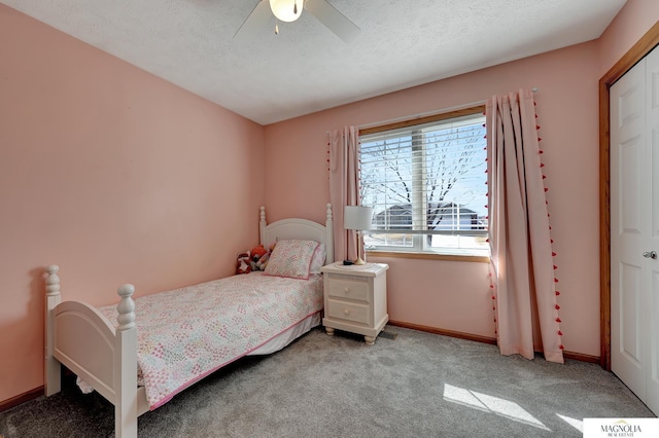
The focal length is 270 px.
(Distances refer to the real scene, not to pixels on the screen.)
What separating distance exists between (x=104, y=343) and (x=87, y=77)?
6.35ft

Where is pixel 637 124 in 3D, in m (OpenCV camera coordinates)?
(1.89, -0.58, 1.63)

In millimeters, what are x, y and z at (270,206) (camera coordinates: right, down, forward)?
(-815, -177, 3658)

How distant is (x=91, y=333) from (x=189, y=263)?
4.25ft

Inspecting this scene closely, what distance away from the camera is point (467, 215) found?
97.8 inches

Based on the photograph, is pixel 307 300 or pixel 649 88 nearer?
pixel 649 88

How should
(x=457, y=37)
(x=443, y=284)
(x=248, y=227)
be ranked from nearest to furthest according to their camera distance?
1. (x=457, y=37)
2. (x=443, y=284)
3. (x=248, y=227)

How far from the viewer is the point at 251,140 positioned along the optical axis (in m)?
3.53

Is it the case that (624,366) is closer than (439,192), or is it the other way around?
(624,366)

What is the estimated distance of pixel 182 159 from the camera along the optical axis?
2.67 metres

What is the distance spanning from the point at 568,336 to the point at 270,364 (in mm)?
2372

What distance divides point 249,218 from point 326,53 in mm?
2137

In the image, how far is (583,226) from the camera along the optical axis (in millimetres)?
2039

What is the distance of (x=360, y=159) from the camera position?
3.07 m

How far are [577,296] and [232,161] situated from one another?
3569mm

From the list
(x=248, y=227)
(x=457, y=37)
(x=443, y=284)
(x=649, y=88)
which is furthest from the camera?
(x=248, y=227)

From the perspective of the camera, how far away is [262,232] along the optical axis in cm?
359

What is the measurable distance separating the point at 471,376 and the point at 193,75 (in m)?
3.38

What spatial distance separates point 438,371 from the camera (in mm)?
1969

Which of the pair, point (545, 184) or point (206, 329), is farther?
point (545, 184)

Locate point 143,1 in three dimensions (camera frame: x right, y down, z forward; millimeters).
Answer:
(-1133, -1327, 1620)

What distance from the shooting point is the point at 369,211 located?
8.55 feet

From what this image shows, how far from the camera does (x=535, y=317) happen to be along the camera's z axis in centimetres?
218
